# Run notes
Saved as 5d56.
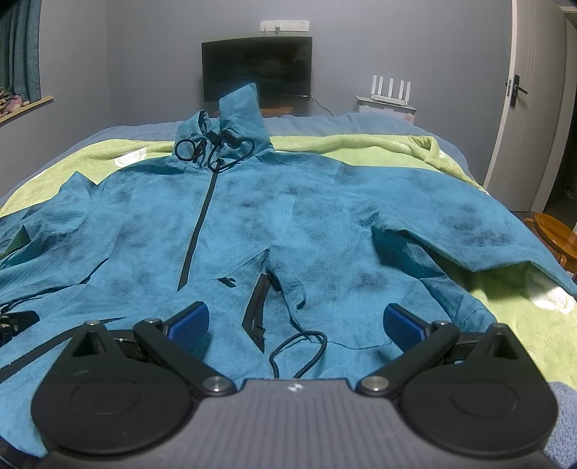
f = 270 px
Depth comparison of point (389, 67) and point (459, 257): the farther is point (389, 67).
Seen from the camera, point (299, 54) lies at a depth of 1.5 m.
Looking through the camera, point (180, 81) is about 1.8 m away.
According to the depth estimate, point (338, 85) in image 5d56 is 1.7 m from the camera.
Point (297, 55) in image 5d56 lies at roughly 1.5 m from the camera.
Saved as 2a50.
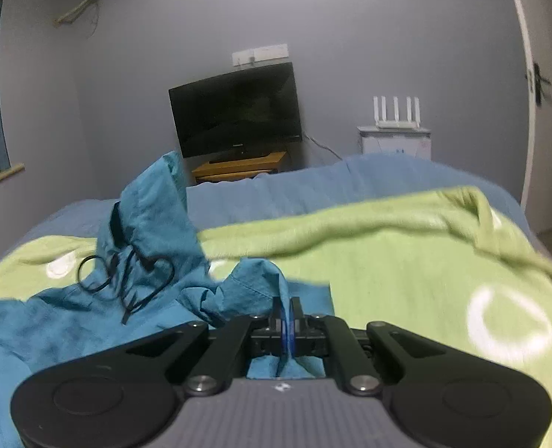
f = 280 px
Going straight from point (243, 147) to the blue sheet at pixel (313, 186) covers 1.1 m.
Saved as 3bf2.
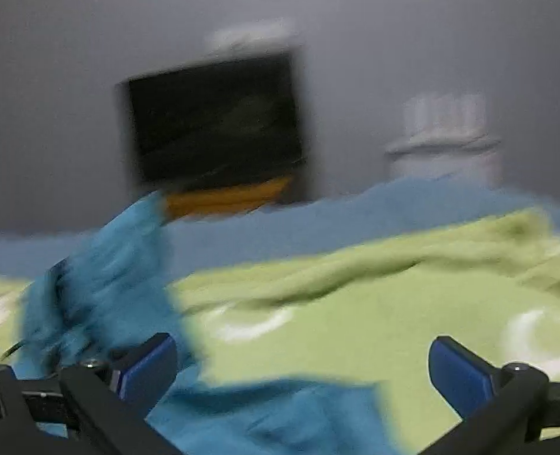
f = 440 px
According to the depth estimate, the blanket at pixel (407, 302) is 0.5 m from the camera.
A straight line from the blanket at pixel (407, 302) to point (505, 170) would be 1.5 m long.
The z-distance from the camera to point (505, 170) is 1.7 m.
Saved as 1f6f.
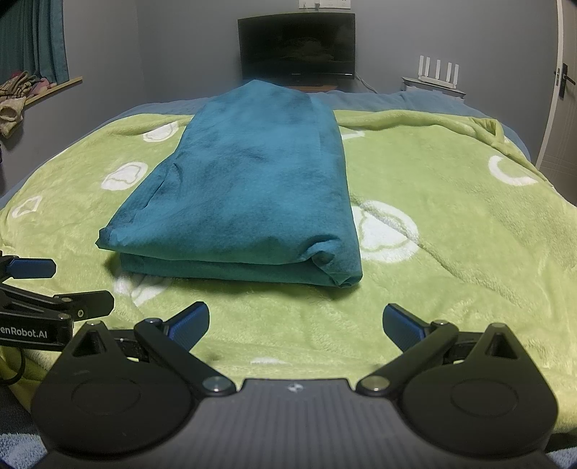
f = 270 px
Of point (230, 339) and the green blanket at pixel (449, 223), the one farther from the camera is the green blanket at pixel (449, 223).
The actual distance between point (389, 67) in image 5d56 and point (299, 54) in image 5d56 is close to 0.6 m.
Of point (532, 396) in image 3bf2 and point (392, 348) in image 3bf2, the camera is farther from point (392, 348) in image 3bf2.
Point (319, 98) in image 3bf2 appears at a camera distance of 1.8 m.
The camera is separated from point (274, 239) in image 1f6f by 0.2 m.
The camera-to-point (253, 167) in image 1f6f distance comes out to 0.3 m.
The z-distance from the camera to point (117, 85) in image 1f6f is 1.6 m.
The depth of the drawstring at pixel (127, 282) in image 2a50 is 0.4 m.
